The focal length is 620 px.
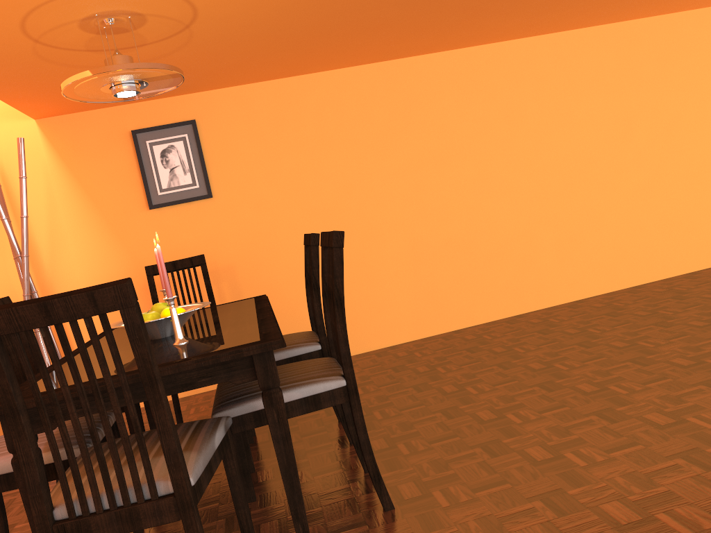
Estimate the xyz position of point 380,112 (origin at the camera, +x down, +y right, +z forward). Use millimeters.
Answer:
(-940, 150, 3746)

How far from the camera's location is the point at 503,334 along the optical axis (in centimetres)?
351

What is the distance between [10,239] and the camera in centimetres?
312

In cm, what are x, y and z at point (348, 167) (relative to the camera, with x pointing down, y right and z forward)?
(-60, -4, 373)

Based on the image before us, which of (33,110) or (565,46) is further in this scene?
(565,46)

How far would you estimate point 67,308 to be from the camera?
3.53 feet

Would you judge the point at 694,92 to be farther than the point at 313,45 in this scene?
Yes

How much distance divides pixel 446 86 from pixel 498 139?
470mm

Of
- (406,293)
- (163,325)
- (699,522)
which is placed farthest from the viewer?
(406,293)

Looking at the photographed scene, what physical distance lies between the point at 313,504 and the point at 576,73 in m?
3.26

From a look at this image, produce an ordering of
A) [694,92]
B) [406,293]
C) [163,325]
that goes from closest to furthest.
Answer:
[163,325] → [406,293] → [694,92]

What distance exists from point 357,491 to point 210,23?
6.19 ft

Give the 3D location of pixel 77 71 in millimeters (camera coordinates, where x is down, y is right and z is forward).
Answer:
(-871, -1244, 2755)

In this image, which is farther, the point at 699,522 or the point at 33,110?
the point at 33,110

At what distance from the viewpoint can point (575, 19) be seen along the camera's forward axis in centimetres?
369

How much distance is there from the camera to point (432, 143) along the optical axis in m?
3.81

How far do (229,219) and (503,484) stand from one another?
7.79 ft

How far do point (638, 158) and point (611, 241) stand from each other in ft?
1.90

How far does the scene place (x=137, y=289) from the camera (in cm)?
354

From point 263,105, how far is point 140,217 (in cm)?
97

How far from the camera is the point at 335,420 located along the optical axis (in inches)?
103

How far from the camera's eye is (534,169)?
12.9ft

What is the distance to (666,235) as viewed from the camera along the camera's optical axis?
4.12 m
